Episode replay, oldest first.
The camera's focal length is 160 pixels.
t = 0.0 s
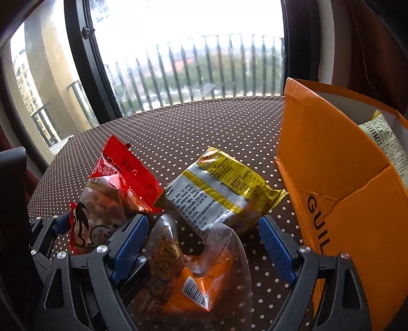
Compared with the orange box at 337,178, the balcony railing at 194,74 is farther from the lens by 43.6 cm.
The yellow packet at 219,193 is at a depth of 12.5 cm.
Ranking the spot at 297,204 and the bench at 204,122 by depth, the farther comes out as the bench at 204,122.
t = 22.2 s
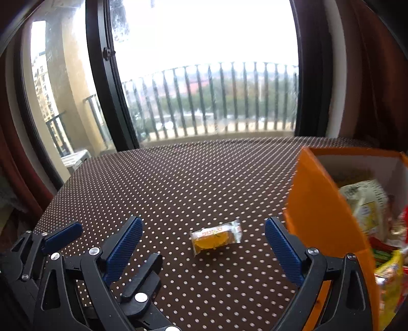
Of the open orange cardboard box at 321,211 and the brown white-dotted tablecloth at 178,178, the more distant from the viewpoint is the brown white-dotted tablecloth.
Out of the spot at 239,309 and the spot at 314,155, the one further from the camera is the spot at 314,155.
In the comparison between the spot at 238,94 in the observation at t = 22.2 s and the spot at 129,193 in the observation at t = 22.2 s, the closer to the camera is the spot at 129,193 in the observation at t = 22.2 s.
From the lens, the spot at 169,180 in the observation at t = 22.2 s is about 31.5 cm away.
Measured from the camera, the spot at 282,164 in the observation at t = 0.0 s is 17.8 cm away.
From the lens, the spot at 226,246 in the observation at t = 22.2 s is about 19.0 cm away.
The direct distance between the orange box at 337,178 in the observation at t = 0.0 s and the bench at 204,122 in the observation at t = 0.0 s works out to 24.8 cm.
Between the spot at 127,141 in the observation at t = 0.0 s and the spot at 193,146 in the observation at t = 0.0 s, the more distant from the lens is the spot at 127,141 in the observation at t = 0.0 s.
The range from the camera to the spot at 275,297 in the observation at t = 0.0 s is 9.3 cm.
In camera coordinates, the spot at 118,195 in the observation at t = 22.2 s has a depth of 30.0 cm.
